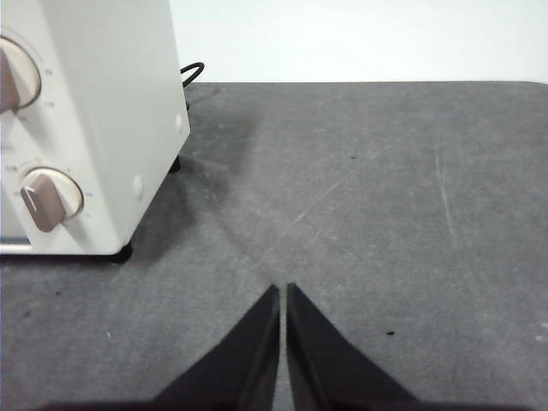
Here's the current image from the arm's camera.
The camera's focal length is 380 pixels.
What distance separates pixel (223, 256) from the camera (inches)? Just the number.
12.1
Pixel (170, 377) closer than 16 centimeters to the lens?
no
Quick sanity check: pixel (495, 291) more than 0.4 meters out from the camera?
no
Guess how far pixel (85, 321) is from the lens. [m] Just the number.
0.256
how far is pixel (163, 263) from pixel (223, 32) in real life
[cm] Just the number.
47.1
